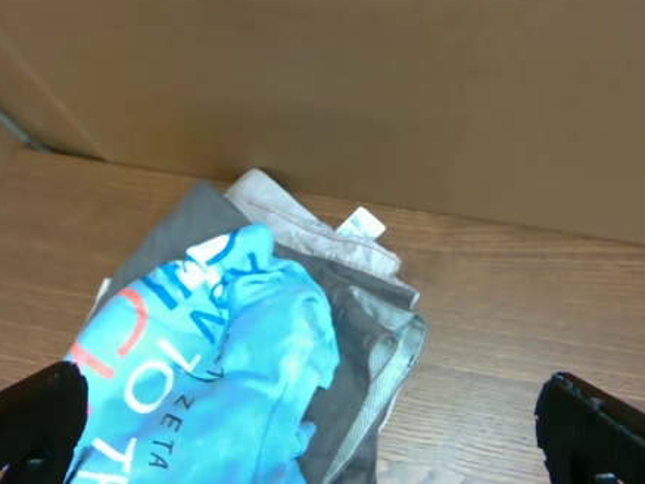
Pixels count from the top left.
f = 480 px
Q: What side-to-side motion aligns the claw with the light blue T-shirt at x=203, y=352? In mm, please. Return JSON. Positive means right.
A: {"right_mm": -84}
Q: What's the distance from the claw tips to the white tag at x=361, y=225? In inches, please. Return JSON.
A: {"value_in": 16.9}
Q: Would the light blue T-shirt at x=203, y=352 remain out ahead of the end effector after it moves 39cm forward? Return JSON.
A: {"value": false}
